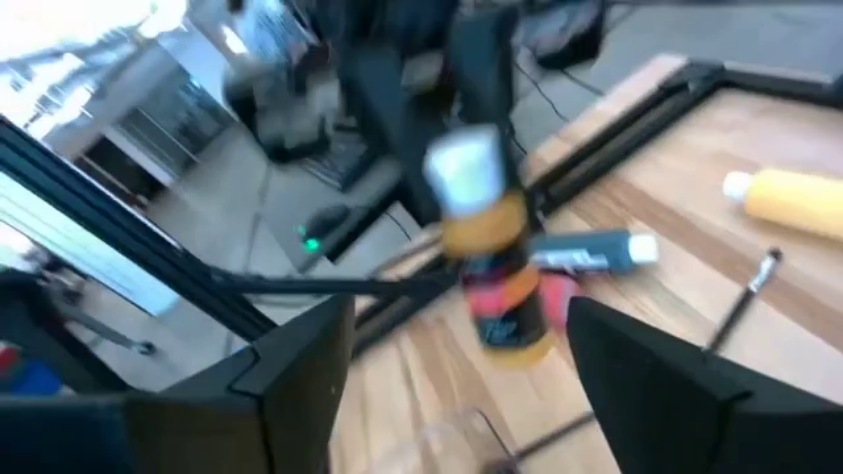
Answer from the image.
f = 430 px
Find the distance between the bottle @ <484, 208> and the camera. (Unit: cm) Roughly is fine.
16
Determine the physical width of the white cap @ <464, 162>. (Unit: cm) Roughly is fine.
3
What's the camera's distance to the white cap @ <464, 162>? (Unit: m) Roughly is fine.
0.15
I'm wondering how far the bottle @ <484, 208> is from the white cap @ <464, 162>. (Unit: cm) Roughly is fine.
2
